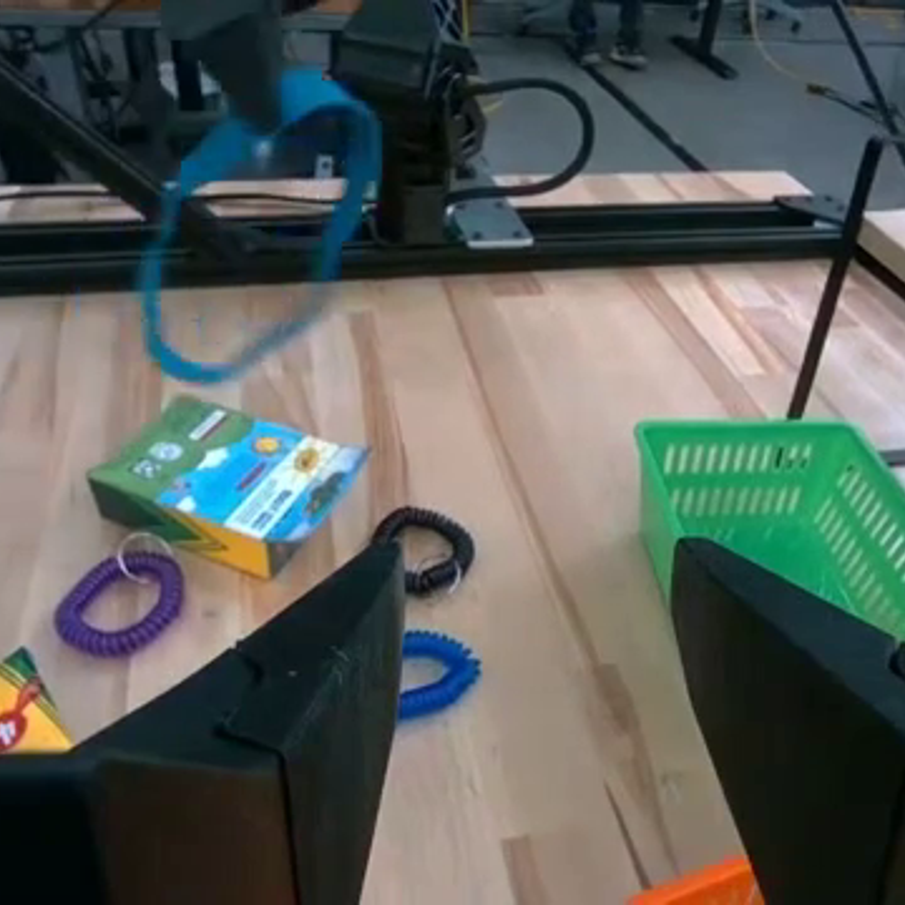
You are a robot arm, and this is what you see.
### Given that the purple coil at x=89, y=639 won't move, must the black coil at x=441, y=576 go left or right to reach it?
left

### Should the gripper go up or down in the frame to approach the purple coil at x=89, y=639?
down

